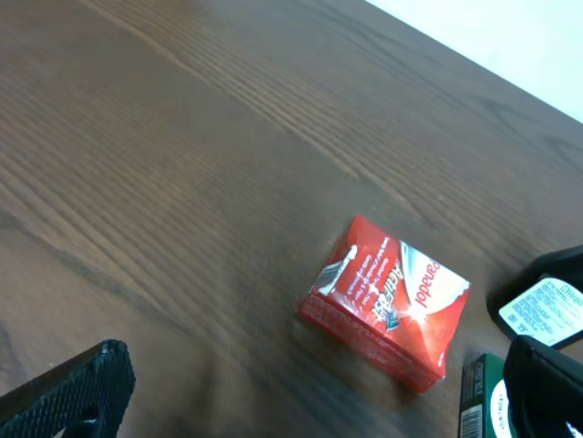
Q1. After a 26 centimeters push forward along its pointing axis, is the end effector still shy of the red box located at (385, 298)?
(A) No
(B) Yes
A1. A

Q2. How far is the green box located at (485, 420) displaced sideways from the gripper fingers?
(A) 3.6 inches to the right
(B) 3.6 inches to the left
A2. A

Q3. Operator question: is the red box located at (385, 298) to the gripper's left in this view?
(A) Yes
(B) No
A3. B

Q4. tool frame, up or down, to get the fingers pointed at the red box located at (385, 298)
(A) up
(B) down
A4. B

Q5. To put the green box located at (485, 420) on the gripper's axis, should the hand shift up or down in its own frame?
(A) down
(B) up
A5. A

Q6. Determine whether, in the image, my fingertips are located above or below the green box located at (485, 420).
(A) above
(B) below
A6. A

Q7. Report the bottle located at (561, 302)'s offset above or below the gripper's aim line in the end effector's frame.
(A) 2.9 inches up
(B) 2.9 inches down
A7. B

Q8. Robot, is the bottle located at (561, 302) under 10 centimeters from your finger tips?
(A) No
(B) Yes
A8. A

